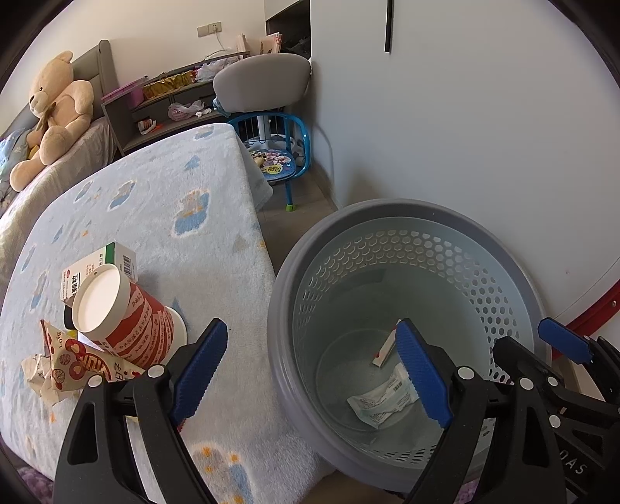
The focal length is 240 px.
Is the point at <402, 276> located more distant from the camera compared to the red cup at <124, 321>? Yes or no?

yes

does the camera sit more than 0.5 m from the point at <156, 190>
Yes or no?

no

Taking 0.1 m as the threshold, is the blanket at <154, 216> beyond it from the camera? Yes or no?

yes

What's the distance to the point at <230, 107> from the camera position?

0.724 m

Measure how far the red cup at <124, 321> and the blanket at <154, 216> are from each other.

0.211 m

Roughly how far is the point at <402, 276> from the point at <487, 344> in the actual scene?

0.148 m

So how far away from us is the point at <487, 344> in this picture?

0.219 m

The point at <202, 77> is further than the point at <511, 199> by how much?

0.814 m

